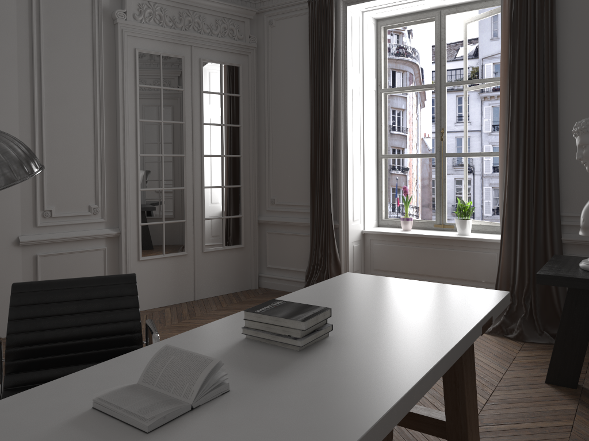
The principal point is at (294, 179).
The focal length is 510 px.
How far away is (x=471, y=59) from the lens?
791 cm

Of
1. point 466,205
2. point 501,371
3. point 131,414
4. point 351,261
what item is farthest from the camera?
point 351,261

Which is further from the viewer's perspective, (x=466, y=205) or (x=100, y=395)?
(x=466, y=205)

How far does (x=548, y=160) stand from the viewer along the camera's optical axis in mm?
4027

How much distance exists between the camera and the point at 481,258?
481 centimetres

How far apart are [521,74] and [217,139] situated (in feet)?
9.82

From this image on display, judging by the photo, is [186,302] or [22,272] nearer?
[22,272]

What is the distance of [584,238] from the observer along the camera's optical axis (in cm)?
399

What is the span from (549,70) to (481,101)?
3.94 metres

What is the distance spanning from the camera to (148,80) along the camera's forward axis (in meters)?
4.92

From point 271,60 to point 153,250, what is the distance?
244cm

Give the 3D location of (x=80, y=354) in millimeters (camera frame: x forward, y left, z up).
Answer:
(2029, 855, -701)

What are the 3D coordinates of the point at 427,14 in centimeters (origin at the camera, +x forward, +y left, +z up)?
(536, -140, 175)

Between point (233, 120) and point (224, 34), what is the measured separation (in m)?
0.92

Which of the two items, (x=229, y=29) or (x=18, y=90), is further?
(x=229, y=29)

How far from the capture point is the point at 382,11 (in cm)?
541

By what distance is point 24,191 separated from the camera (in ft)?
14.0

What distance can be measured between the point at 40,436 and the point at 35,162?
0.69 m

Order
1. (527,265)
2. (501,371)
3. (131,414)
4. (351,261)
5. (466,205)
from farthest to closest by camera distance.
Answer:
(351,261) → (466,205) → (527,265) → (501,371) → (131,414)

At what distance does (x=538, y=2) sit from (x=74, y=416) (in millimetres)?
4243

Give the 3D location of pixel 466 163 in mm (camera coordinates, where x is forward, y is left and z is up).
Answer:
(5640, -1911, 171)

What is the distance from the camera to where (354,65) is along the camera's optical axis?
5.28 m

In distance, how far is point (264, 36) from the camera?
225 inches
